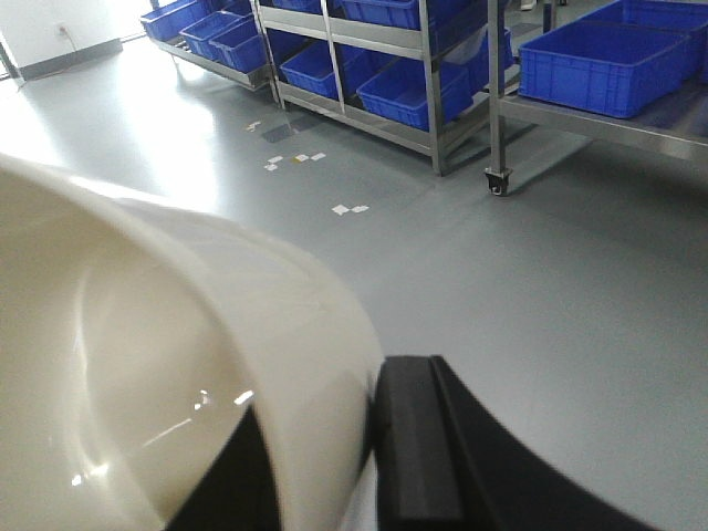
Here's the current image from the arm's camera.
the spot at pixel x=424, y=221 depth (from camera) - 201 cm
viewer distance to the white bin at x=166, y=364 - 17 cm
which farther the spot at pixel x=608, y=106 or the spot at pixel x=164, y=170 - the spot at pixel x=164, y=170
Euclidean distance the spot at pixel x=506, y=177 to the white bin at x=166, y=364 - 197 cm
